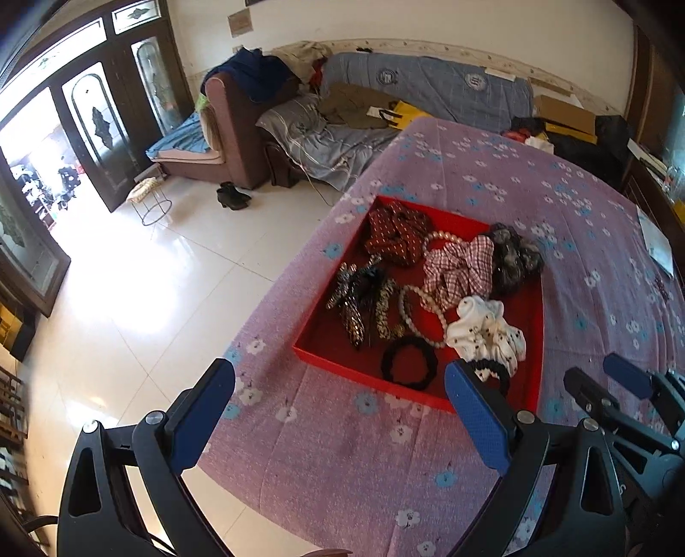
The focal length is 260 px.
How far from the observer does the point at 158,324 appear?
47.32 inches

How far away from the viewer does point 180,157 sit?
178.0cm

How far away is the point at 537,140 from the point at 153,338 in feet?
7.12

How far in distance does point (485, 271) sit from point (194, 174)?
247.8cm

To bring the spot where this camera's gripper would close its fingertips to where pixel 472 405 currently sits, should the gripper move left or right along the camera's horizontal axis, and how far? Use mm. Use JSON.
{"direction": "right", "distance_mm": 49}

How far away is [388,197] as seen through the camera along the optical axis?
0.34 meters

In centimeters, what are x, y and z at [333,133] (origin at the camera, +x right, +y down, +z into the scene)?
(-4.2, -89.0, 134.9)

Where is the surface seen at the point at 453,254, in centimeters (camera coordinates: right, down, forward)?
(12.2, -3.4, 26.6)

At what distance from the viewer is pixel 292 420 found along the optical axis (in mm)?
214

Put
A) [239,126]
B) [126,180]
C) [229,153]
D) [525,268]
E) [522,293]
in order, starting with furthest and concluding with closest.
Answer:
[126,180], [229,153], [239,126], [522,293], [525,268]

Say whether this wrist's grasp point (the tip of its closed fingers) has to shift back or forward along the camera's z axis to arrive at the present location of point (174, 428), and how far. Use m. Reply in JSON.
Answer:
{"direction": "back", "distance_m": 0.070}

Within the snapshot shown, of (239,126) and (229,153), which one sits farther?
(229,153)

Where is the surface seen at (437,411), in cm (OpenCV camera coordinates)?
(8.9, 11.5, 21.2)

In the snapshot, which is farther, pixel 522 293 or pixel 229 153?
pixel 229 153

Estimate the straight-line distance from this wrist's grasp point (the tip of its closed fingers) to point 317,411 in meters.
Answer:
0.12

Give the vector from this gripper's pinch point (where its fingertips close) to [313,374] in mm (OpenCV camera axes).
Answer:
(-26, 50, 112)

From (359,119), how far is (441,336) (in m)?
1.54

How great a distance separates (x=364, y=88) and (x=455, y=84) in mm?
599

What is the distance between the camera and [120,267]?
1.53 metres

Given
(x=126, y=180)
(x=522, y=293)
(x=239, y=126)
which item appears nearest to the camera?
(x=522, y=293)

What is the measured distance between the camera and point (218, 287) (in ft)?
4.29

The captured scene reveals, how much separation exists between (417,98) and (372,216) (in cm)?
151.0

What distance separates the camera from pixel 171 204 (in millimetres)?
1898

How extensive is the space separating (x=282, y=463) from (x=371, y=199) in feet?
1.17

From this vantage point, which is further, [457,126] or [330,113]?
[330,113]

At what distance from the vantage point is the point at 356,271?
0.25m

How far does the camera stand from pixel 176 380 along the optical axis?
1.01m
